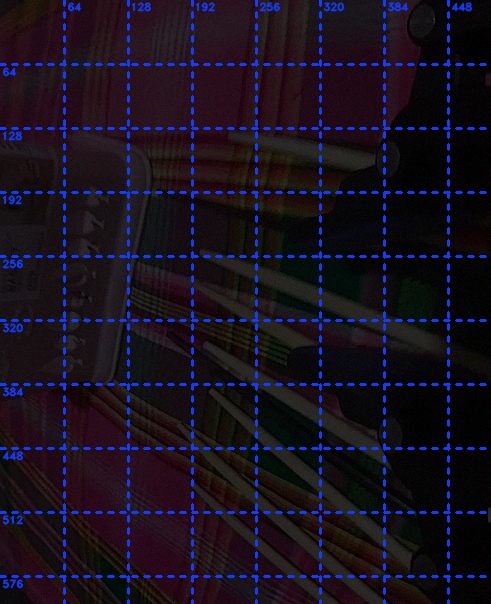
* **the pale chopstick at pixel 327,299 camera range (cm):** 18
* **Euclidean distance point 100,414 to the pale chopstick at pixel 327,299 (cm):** 18
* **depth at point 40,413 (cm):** 35
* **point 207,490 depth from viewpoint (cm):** 23
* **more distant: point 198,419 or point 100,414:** point 100,414
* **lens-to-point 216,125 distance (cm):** 20
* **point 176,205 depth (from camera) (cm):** 22
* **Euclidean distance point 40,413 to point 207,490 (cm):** 19
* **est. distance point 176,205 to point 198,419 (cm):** 11
